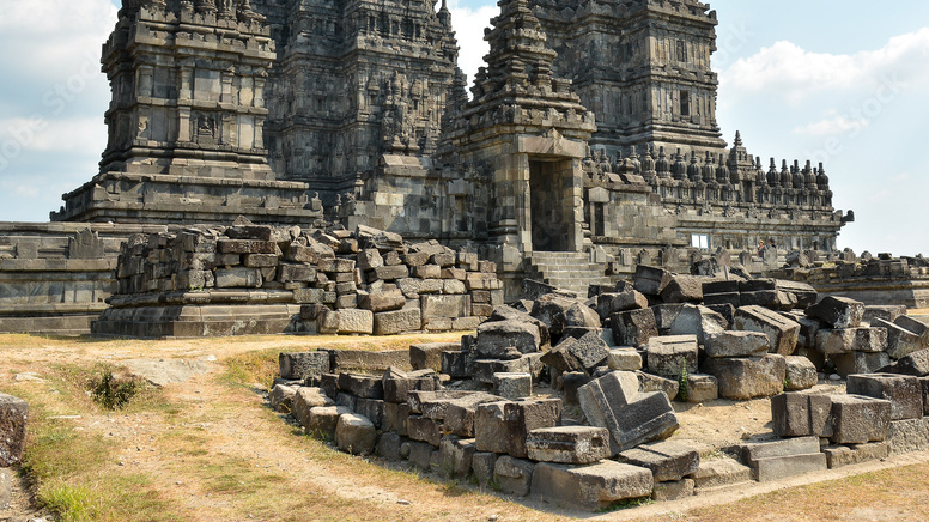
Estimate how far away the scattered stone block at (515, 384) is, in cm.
862.5
